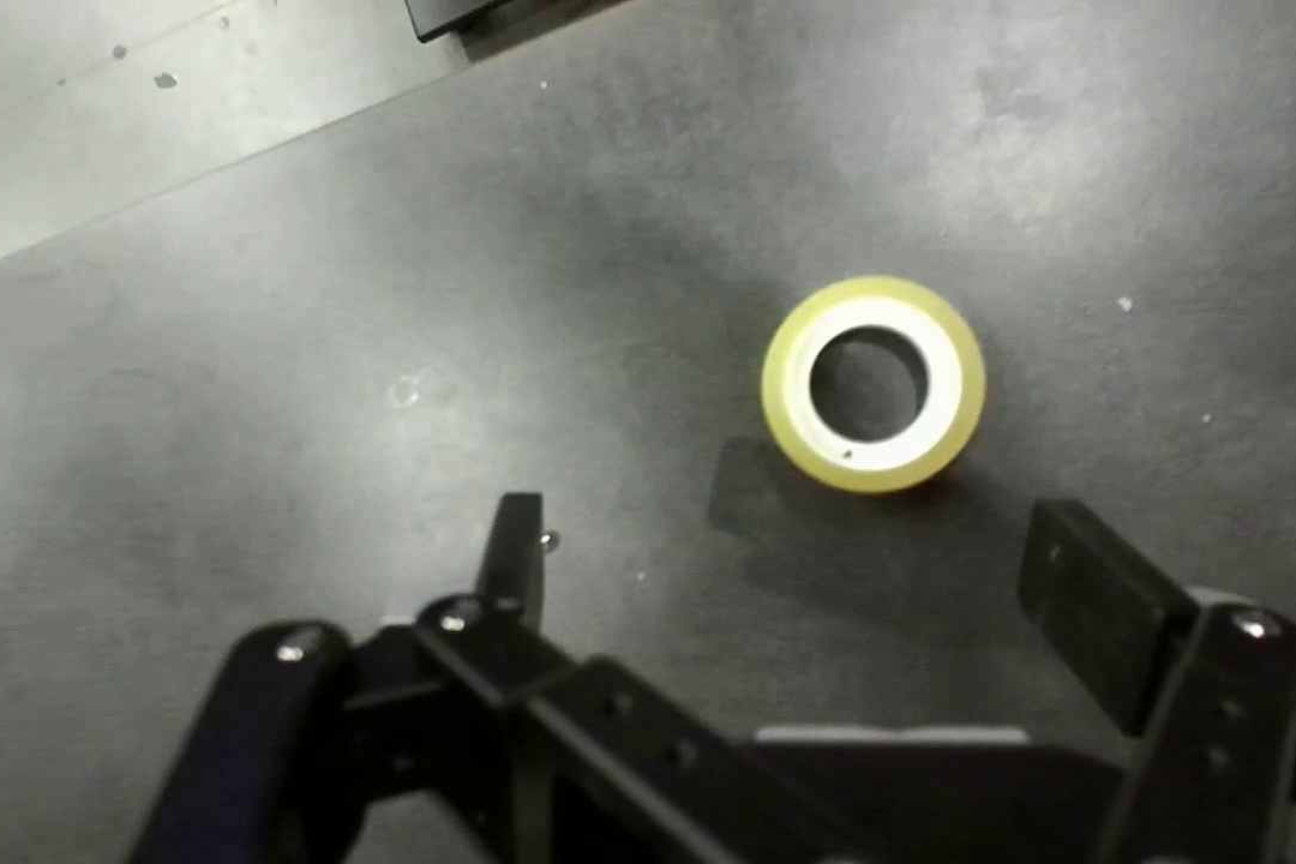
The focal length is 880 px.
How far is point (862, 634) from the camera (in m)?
0.203
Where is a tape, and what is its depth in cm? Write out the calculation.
Position in the image: (887, 304)
Endpoints: (762, 385), (984, 385)
Size in pixels = 984 - 762 = 222 px
Actual size: about 4.6 cm
Distance = focal length * actual size / size in pixels = 880 * 4.6 / 222 = 18.2 cm
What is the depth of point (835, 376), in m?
0.202
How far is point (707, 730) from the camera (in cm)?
8.7
